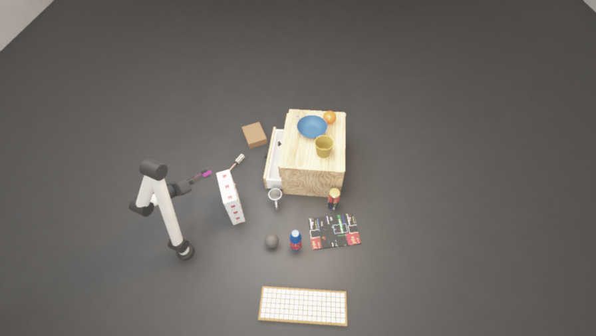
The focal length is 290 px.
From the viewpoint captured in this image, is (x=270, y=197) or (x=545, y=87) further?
(x=545, y=87)

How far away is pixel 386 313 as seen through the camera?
3.950ft

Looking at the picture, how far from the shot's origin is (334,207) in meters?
1.456

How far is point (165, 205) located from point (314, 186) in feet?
2.232

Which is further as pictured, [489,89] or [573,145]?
[489,89]

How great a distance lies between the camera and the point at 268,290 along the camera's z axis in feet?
4.092

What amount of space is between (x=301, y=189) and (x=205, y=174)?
475mm

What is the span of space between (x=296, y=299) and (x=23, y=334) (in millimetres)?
1102

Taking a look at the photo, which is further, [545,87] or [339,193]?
[545,87]

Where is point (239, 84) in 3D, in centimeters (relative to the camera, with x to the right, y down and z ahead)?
(-40.6, -58.2, 205.3)

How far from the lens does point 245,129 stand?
174.7cm

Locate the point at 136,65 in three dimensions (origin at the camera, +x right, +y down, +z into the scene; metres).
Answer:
(-1.206, -0.768, 2.200)

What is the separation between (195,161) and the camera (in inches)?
65.82

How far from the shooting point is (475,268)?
1303 mm

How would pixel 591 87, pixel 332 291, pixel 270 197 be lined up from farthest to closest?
pixel 591 87, pixel 270 197, pixel 332 291

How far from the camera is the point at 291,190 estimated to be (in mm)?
1504

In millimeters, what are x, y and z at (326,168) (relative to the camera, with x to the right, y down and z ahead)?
(132, 2, 1342)

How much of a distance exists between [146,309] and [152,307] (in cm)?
2.7

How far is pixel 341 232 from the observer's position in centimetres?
139.9

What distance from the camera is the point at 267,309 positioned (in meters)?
1.204

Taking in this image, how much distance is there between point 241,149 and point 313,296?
2.935ft

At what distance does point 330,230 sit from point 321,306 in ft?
1.111

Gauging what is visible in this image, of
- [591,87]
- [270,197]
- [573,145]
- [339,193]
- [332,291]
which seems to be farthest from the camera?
[591,87]
